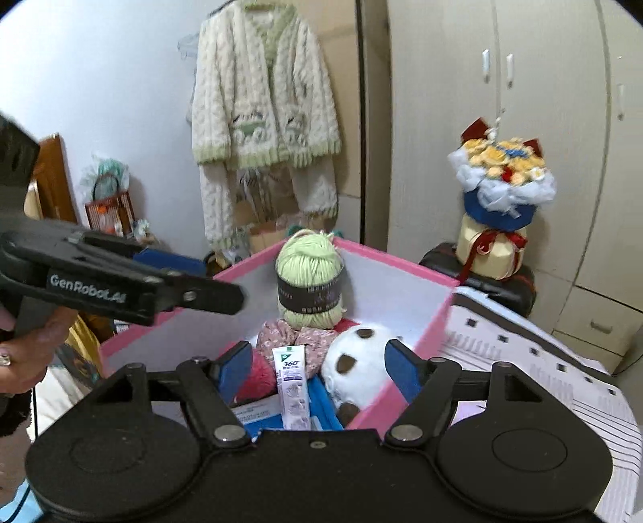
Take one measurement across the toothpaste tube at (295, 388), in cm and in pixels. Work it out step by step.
Actual size ≈ 2.6 cm
Opposite edges: (277, 390), (306, 387)
Size in the image = √((306 − 277)² + (390 − 387)²) = 29 px
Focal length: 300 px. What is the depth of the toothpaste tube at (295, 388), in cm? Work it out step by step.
Depth = focal length × actual size / size in the image = 300 × 2.6 / 29 = 26.9 cm
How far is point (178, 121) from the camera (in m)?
1.24
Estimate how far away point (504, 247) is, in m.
0.64
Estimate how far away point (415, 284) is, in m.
0.30
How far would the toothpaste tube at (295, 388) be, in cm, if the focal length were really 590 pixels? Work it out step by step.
Depth = focal length × actual size / size in the image = 590 × 2.6 / 29 = 52.9 cm
